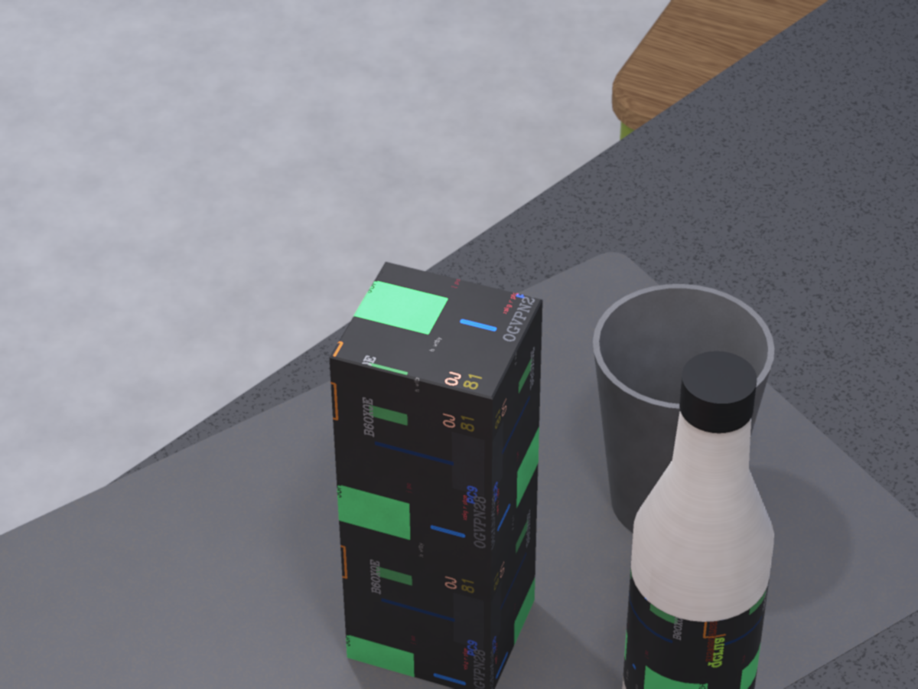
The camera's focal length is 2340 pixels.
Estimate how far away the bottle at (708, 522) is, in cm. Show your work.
Physical size: about 5.8 cm
Opposite edges: (636, 517), (772, 527)
Apparent size = sqrt((772 - 636)^2 + (527 - 517)^2) = 136 px
Depth = focal length * physical size / apparent size = 2340 * 5.8 / 136 = 99.8 cm
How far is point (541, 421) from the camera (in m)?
1.243
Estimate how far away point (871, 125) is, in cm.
142.4
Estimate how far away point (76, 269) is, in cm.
250.5
